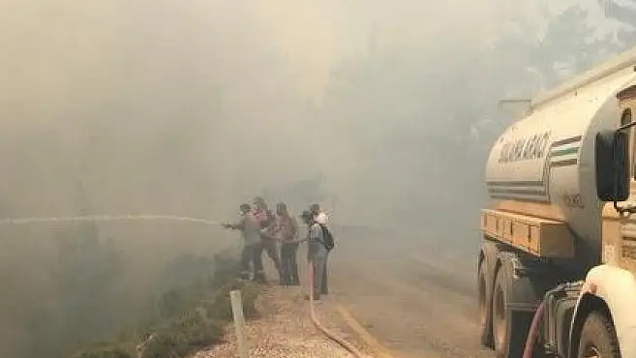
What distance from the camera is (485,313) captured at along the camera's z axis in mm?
9727

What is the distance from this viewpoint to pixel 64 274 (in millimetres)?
35183

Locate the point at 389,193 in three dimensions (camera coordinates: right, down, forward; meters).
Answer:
(5.17, 1.08, 57.40)

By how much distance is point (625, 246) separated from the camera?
4.96 m

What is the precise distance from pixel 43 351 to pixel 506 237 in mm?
18370

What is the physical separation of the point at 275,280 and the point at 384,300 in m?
3.78

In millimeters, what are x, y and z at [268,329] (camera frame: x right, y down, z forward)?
(-651, 1989, 10564)

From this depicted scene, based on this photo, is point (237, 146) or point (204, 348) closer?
point (204, 348)

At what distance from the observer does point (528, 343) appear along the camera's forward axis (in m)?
7.07

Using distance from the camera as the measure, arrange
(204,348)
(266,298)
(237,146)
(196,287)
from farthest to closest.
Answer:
(237,146) > (196,287) > (266,298) > (204,348)

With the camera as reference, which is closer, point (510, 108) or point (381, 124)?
point (510, 108)

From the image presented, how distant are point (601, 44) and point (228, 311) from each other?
36260 mm

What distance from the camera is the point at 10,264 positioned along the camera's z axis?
55.6m

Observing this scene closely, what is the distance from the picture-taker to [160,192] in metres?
71.5

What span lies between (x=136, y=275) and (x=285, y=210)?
1842cm

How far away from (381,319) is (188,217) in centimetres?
5457

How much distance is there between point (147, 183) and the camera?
7253cm

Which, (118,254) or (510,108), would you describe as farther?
(118,254)

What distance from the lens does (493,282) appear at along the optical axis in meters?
9.35

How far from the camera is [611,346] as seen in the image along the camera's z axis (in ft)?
15.9

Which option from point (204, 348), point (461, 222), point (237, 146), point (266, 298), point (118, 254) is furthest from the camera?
point (237, 146)

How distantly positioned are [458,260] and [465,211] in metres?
22.1

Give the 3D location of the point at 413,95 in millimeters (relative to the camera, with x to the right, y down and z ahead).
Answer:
(7217, -6303, 59729)
